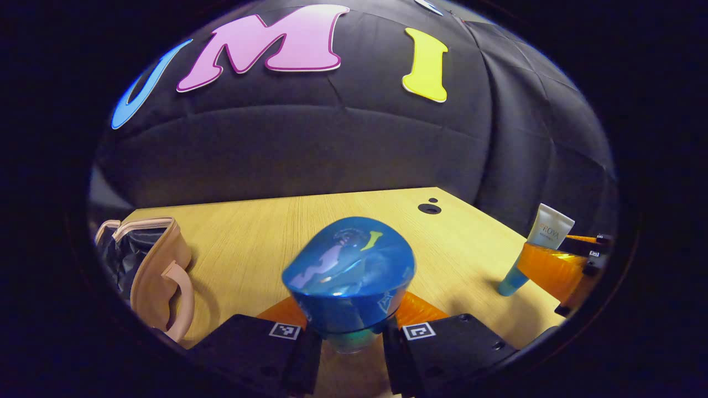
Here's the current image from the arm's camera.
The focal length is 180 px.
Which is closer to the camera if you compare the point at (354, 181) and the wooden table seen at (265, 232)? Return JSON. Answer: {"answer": "wooden table seen at (265, 232)"}
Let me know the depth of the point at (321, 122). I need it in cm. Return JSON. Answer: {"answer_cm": 30.0}
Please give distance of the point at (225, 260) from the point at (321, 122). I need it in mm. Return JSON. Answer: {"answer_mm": 317}
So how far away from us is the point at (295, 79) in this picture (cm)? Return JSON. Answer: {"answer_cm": 23.3}
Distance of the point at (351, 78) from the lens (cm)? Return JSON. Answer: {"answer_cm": 26.1}
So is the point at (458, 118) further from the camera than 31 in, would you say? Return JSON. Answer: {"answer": false}
